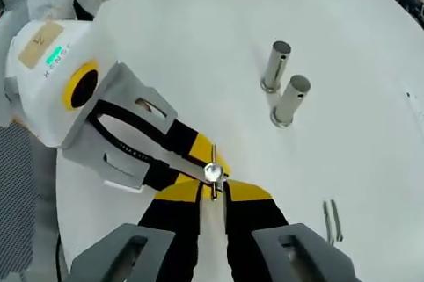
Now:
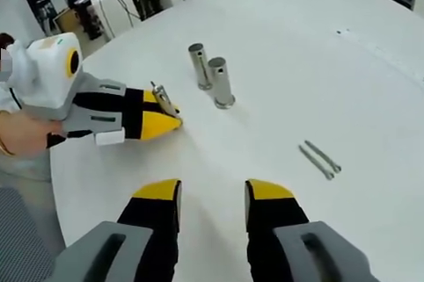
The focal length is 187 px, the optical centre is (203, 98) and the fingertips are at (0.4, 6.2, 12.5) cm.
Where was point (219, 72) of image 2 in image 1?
[298, 96]
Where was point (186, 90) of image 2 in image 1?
[248, 83]
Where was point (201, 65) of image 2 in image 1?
[278, 68]
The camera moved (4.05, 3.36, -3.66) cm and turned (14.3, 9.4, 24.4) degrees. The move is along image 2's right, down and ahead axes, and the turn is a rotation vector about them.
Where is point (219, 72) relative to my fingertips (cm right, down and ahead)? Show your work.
Same point in image 1: (298, 96)
Lens distortion: too large to triangulate
Depth: about 19.5 cm
Right of the camera = (x - centre x) * depth / focal length = (219 - 203) * 19.5 / 187 = 1.7 cm
Down from the camera = (y - centre y) * depth / focal length = (72 - 98) * 19.5 / 187 = -2.7 cm
Offset = (right, down, depth) - fingertips = (1.7, -2.7, 19.5) - (0.4, 6.2, 12.5) = (1.3, -8.9, 7.0) cm
Between the fingers? no
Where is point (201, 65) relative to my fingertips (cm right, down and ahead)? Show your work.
Same point in image 1: (278, 68)
Lens distortion: too large to triangulate
Depth: about 23.6 cm
Right of the camera = (x - centre x) * depth / focal length = (201 - 203) * 23.6 / 187 = -0.3 cm
Down from the camera = (y - centre y) * depth / focal length = (65 - 98) * 23.6 / 187 = -4.2 cm
Offset = (right, down, depth) - fingertips = (-0.3, -4.2, 23.6) - (0.4, 6.2, 12.5) = (-0.7, -10.4, 11.1) cm
Between the fingers? no
